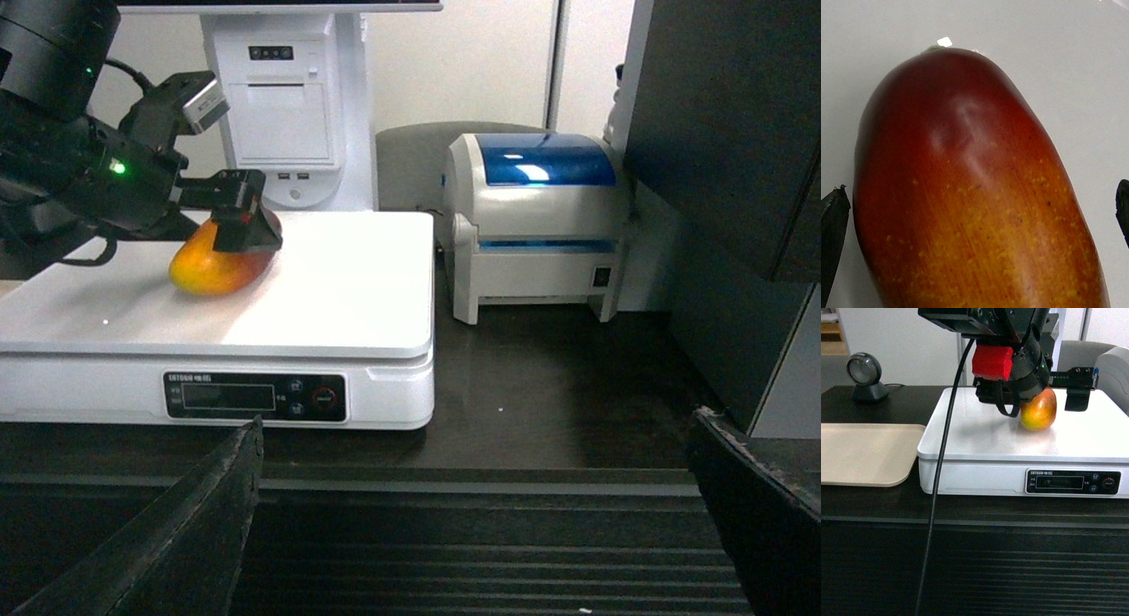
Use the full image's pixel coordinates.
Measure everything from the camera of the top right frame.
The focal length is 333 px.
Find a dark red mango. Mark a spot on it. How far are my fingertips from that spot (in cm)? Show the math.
Where the fingertips would meet: pixel (980, 193), depth ≈ 10.0 cm
Dark red mango: pixel (976, 193), depth ≈ 7.2 cm
Ahead = object depth - fingertip depth = 7.2 - 10.0 = -2.8 cm
Right of the fingertips ≈ -0.3 cm
Down from the fingertips ≈ -0.6 cm
Total distance = √(ahead² + right² + down²) = √((-2.8)² + (-0.3)² + (-0.6)²) = 2.9 cm
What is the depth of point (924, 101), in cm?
8.4
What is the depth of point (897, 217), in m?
0.076
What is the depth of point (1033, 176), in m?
0.078
